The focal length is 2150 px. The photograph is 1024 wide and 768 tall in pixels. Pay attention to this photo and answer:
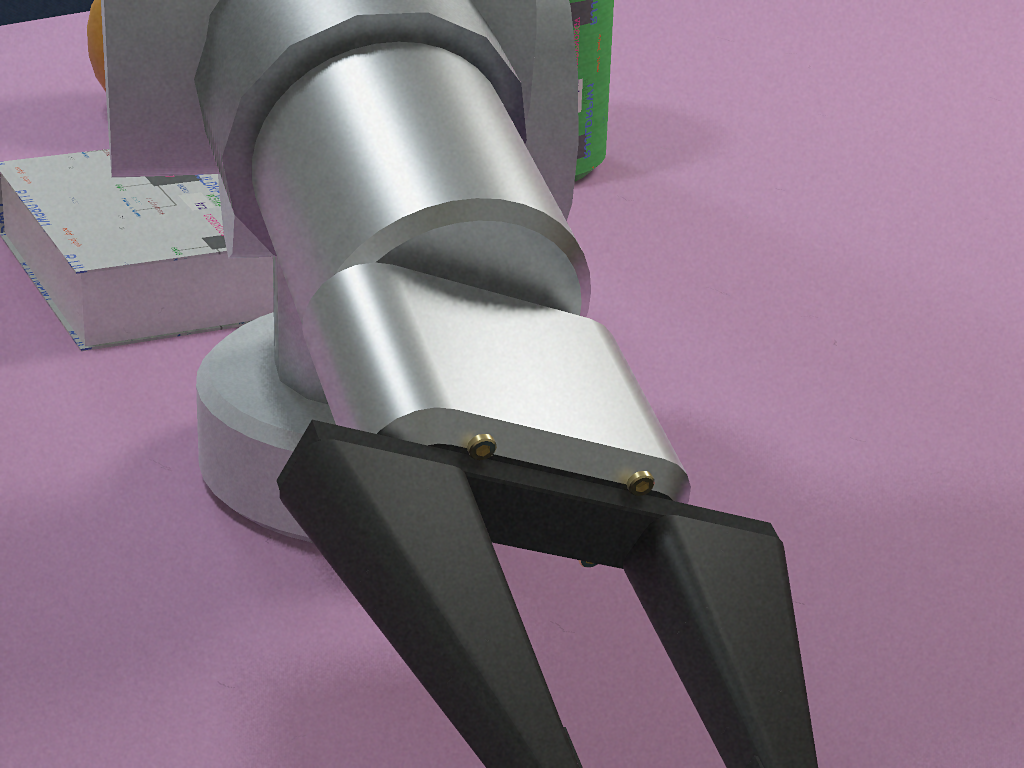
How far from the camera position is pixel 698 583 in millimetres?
372

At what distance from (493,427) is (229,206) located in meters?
0.256

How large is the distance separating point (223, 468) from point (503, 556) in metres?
0.087

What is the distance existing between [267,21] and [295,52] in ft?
0.044

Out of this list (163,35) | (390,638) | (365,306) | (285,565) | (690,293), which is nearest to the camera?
(390,638)

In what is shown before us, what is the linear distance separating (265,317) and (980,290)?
0.290m

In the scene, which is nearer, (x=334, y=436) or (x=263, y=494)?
(x=334, y=436)

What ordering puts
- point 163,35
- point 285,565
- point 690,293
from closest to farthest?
point 163,35
point 285,565
point 690,293

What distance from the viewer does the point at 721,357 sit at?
2.488 feet

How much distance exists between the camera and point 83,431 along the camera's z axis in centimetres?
69.0

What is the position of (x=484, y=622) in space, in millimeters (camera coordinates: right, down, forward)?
(-4, 37, 333)

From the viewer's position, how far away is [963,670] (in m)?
0.578

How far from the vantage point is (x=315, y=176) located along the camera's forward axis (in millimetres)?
421

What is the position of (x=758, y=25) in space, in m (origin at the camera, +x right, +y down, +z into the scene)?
(0.132, -0.192, 1.149)

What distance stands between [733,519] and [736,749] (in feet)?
0.187

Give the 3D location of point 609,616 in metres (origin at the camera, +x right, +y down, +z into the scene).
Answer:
(0.027, 0.065, 0.598)

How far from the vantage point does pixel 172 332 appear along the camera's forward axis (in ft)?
2.493

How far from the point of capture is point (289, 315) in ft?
2.078

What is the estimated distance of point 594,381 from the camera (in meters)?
0.400

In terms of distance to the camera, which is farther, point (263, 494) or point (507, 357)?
point (263, 494)

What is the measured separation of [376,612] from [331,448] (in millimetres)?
28

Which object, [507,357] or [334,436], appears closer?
[334,436]

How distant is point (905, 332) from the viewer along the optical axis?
30.84 inches
